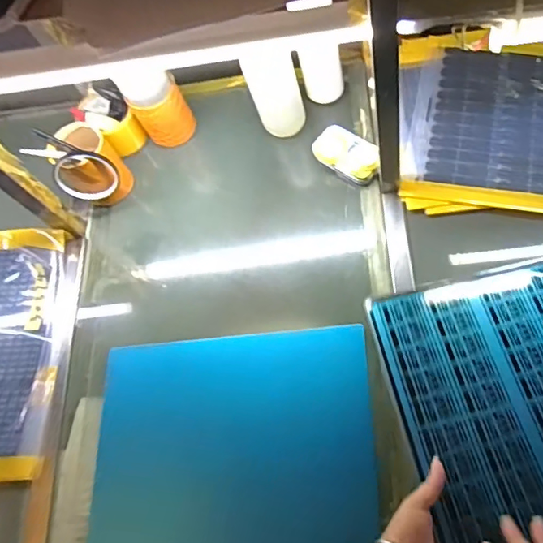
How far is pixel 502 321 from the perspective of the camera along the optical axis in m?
0.594

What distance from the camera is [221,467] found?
2.161ft

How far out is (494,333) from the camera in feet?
1.928

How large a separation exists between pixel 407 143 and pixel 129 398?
21.55 inches

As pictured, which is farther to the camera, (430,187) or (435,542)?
(430,187)

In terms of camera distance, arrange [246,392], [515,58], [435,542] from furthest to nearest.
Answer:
[515,58], [246,392], [435,542]

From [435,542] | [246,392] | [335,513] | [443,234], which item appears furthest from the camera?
[443,234]

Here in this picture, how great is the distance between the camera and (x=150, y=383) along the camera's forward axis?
68.5 centimetres

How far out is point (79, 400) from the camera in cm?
69.9

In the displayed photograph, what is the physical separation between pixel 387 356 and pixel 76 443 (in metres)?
0.416

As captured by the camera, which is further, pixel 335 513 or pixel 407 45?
pixel 407 45

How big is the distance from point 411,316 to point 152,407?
36.3 centimetres

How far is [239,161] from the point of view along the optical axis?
85.7 cm

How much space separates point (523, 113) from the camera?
72.3cm

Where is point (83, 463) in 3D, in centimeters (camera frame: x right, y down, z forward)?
(-23.2, 24.4, 65.8)

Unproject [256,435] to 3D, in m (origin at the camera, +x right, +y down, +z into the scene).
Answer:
(-0.017, 0.223, 0.665)

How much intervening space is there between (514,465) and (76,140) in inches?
29.23

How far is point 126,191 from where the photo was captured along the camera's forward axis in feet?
2.677

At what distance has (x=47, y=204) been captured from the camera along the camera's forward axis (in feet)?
2.411

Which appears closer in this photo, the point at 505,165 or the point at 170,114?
the point at 505,165

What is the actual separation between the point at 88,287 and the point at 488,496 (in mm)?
607

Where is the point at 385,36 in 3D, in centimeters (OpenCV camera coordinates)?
(11.9, -24.1, 50.0)

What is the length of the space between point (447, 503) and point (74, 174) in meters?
0.648
